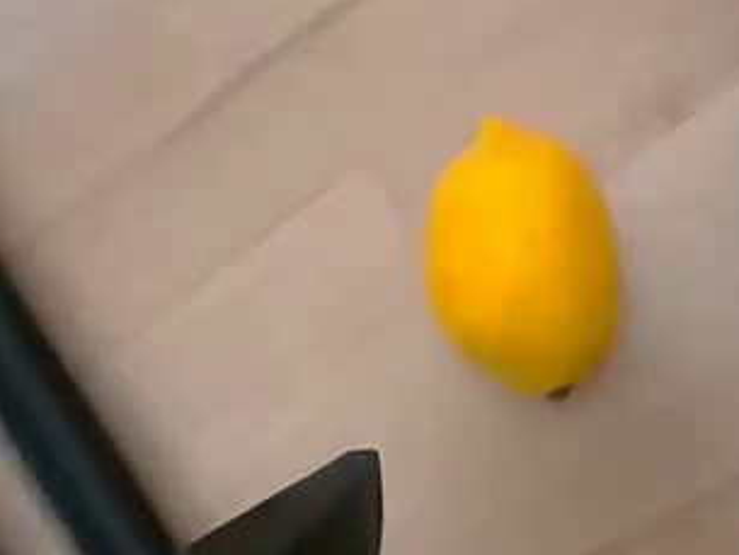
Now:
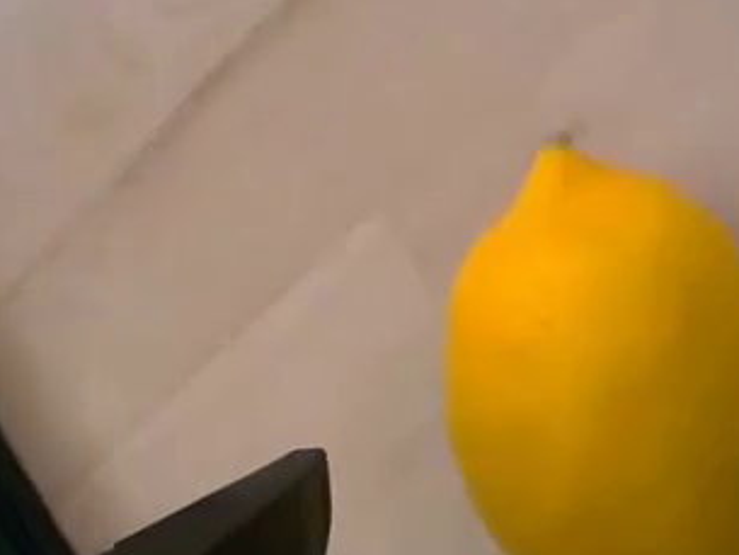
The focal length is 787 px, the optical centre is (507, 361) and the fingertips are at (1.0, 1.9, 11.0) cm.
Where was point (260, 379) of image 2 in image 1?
[269, 276]
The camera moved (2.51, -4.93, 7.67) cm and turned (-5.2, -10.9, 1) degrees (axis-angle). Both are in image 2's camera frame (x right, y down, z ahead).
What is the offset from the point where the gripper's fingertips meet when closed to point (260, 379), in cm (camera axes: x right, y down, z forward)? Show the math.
Same point in image 1: (269, 276)
Lens distortion: small
Corrected for the turn = (269, 276) rotated by (5.2, 10.9, -1) degrees = (421, 210)
Disparity in y = 210 - 379 = -169 px
Pixels from centre = 210 - 361 = -151 px
Depth = (focal length * move down - pixels from centre * move ahead) / disparity = (787 * (-4.93) - (-151) * 7.67) / (-169) = (-3879.91 - (-1158.17)) / (-169) = -2721.74 / (-169) = 16.1 cm
Right of the camera = (x - centre x) * depth / focal length = (260 - 507) * 16.1 / 787 = -5.1 cm
Down from the camera = (y - centre y) * depth / focal length = (379 - 361) * 16.1 / 787 = 0.4 cm
From the fingertips = (right, down, depth) - fingertips = (-5.1, 0.4, 16.1) - (1.0, 1.9, 11.0) = (-6.1, -1.5, 5.1) cm
Would the fingertips close on that exact spot? no
